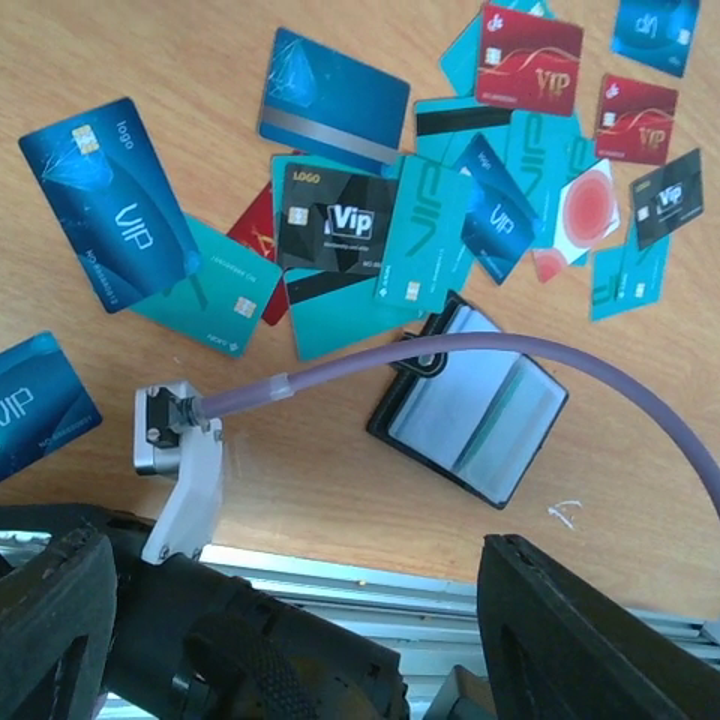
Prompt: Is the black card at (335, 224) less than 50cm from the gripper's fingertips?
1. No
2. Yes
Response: 2

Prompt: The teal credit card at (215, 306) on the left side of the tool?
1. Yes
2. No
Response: 1

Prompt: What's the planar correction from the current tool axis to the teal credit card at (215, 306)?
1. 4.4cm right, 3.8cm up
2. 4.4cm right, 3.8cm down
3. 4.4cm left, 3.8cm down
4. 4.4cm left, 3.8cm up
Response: 3

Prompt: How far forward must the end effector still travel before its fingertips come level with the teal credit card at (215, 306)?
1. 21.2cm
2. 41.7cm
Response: 1

